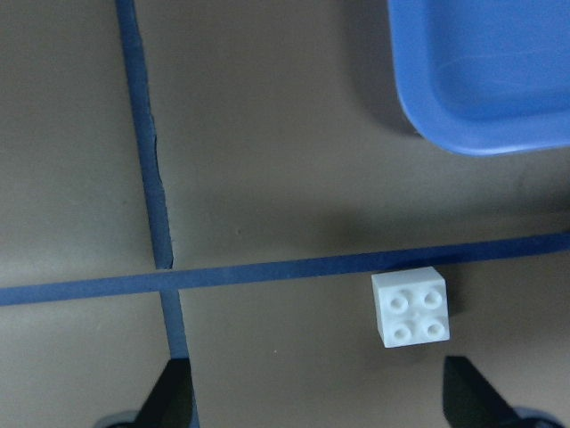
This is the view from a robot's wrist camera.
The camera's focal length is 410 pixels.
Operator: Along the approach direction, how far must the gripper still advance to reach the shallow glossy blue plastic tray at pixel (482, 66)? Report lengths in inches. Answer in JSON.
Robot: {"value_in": 1.7}
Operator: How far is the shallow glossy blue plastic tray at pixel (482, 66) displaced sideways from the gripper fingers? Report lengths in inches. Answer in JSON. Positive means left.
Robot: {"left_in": -3.1}
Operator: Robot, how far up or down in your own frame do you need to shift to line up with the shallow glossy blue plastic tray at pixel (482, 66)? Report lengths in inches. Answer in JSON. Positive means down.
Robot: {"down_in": -4.8}
